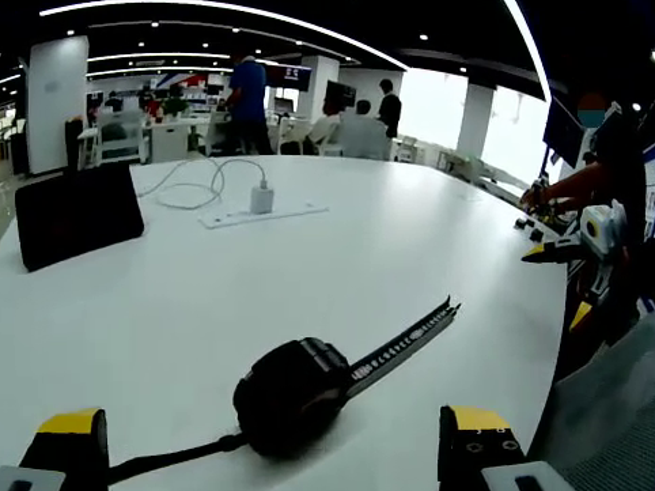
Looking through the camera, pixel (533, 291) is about 53.6 centimeters away.
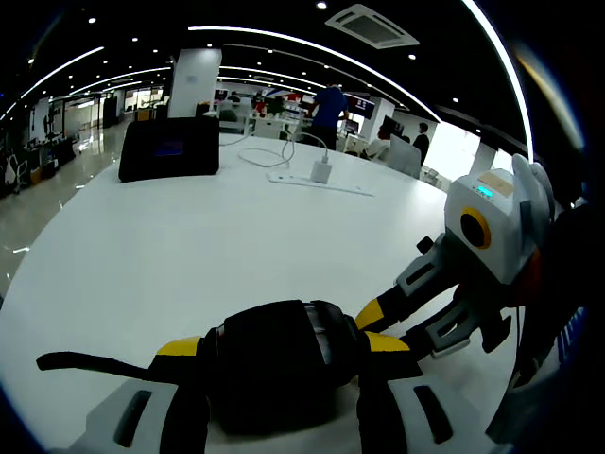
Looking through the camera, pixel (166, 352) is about 6.9 centimeters away.
